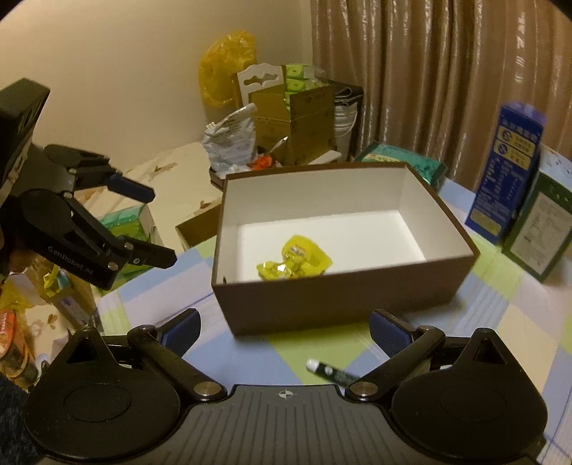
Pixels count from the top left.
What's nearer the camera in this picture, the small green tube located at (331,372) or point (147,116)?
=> The small green tube located at (331,372)
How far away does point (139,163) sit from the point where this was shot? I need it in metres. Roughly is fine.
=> ~1.49 m
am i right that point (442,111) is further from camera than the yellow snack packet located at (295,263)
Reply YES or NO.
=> YES
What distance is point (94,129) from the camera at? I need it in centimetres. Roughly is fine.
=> ~117 cm
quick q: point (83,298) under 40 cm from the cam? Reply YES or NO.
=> NO
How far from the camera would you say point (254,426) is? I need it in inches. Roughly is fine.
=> ~2 in
